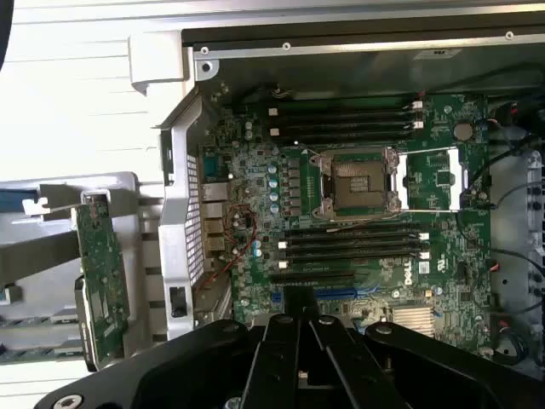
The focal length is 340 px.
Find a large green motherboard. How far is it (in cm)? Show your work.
Pixel: (305, 216)
Edge pixels: (207, 232), (489, 224)
Size in pixels = √((489 − 207)² + (232 − 224)²) = 282 px
Real size ≈ 30.1 cm
Distance from the camera = focal length × real size / size in pixels = 340 × 30.1 / 282 = 36.3 cm
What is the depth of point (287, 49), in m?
0.204
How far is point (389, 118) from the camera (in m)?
0.350
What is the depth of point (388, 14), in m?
0.357
